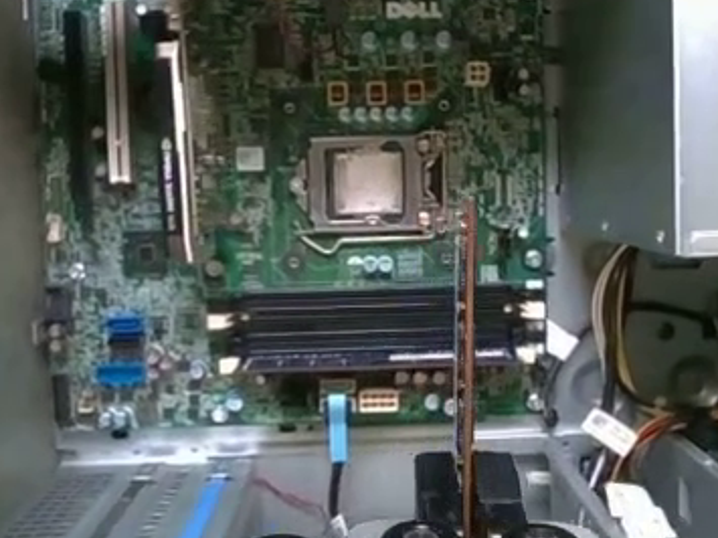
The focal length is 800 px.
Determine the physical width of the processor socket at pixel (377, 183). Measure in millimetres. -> Approx. 46 millimetres
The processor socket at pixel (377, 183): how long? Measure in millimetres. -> Approx. 66 millimetres
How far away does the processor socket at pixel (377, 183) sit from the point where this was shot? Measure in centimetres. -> Approx. 38.7 centimetres
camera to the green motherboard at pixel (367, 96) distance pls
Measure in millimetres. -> Approx. 383 millimetres
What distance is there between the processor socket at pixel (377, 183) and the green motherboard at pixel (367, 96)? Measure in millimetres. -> Approx. 42 millimetres
